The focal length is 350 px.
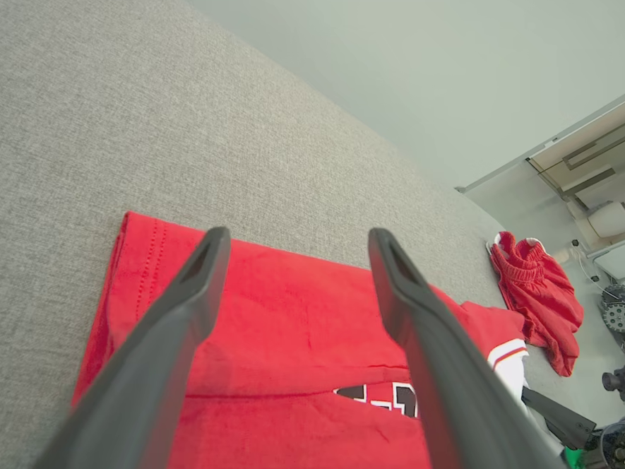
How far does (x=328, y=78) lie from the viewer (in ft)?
2.35

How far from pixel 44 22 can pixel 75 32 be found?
17 millimetres

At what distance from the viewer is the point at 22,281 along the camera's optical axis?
0.13 meters

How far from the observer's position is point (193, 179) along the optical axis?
20.5 centimetres

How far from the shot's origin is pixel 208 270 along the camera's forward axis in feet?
0.27

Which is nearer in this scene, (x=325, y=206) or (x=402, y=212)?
(x=325, y=206)

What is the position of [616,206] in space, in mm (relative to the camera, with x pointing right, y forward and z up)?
(3123, 3629, 288)

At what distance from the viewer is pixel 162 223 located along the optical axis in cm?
16.3

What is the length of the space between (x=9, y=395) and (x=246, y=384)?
9.2 cm

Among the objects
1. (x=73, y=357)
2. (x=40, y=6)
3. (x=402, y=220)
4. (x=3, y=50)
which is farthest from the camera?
(x=402, y=220)

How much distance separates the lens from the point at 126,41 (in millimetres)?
222

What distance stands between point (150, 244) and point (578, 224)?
4577mm

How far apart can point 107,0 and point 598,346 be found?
108.71 inches

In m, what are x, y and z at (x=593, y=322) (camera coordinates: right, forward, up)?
(1.783, 2.267, -0.557)

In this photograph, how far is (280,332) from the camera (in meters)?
0.19

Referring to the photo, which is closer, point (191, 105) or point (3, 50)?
point (3, 50)

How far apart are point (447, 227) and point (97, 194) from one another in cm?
38.5

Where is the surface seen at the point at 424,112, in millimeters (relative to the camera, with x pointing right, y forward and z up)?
(259, 799, 284)

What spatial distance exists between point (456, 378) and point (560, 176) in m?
4.17

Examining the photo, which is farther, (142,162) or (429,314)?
(142,162)

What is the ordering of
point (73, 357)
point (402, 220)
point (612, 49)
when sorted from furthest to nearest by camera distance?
point (612, 49)
point (402, 220)
point (73, 357)

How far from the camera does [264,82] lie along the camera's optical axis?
1.047 ft

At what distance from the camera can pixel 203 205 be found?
20.2 centimetres
